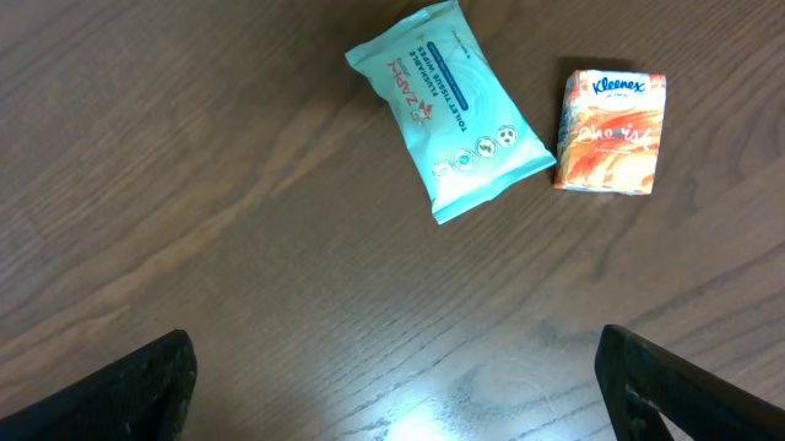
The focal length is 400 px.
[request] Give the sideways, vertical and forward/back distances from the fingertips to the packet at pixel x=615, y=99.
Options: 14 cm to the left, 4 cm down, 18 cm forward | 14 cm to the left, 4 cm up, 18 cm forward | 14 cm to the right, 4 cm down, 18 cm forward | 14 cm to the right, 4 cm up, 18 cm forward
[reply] 14 cm to the right, 4 cm up, 18 cm forward
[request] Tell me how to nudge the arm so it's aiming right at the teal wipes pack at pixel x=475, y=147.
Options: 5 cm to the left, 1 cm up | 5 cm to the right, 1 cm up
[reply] 5 cm to the right, 1 cm up
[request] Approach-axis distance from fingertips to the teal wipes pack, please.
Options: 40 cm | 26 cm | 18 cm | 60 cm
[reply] 18 cm
